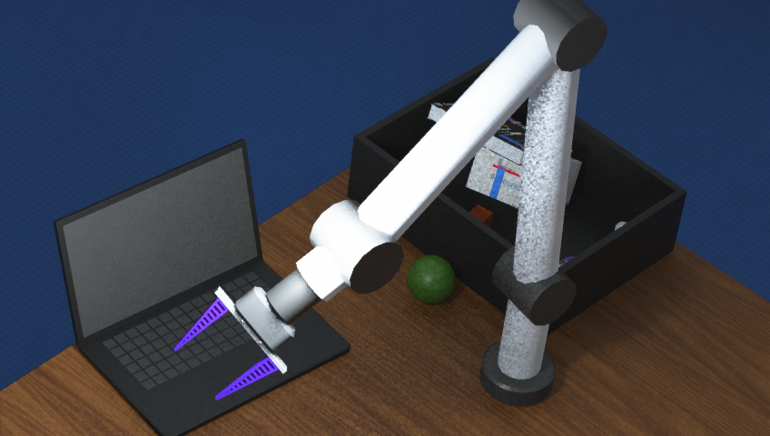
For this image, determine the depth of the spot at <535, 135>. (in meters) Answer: 3.24
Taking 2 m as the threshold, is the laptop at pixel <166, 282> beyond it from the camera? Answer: Yes.
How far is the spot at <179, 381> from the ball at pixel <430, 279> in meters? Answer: 0.40
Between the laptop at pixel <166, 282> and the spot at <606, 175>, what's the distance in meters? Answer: 0.71
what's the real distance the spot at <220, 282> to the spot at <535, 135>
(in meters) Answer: 0.64
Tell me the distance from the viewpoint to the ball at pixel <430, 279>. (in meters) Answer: 3.65
